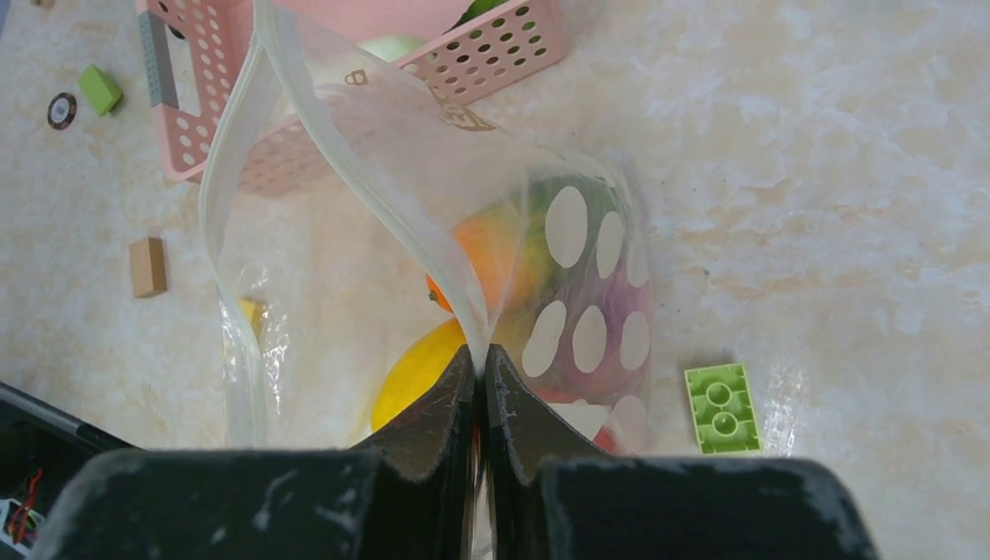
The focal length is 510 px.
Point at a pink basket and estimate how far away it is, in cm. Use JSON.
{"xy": [510, 43], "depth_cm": 31.3}
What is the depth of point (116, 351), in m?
0.458
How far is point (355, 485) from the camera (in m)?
0.034
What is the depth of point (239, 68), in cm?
44.0
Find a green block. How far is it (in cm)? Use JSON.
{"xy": [723, 413], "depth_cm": 27.7}
